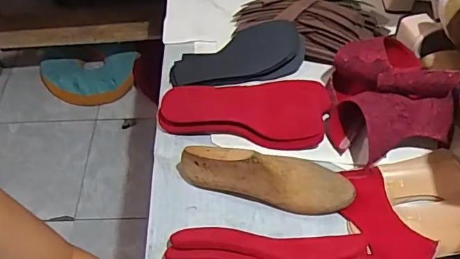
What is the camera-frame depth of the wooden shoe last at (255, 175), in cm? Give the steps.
Edges: (180, 154), (352, 201)
Physical size across the view ≈ 24.1 cm
Apparent size = √((352 − 180)² + (201 − 154)²) = 178 px
Focal length ≈ 460 px
Distance = focal length × physical size / apparent size = 460 × 24.1 / 178 = 62.3 cm
